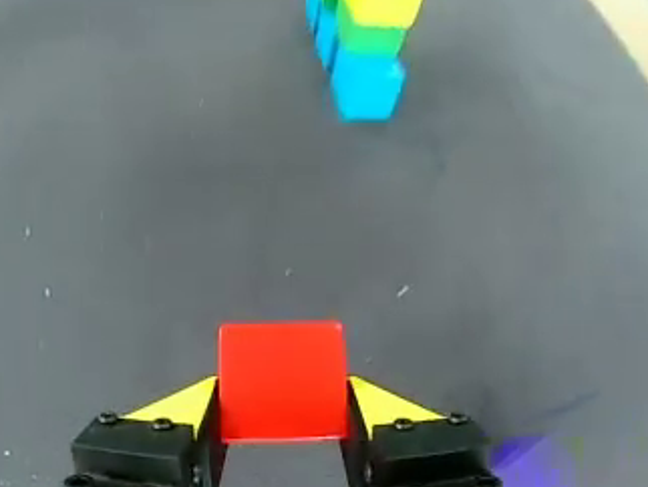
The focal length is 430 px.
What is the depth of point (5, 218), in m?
0.18
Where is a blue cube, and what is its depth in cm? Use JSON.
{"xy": [363, 81], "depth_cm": 21.1}
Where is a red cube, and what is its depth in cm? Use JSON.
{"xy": [282, 373], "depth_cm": 10.1}
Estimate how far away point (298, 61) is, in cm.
24.9
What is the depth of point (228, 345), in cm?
10.5
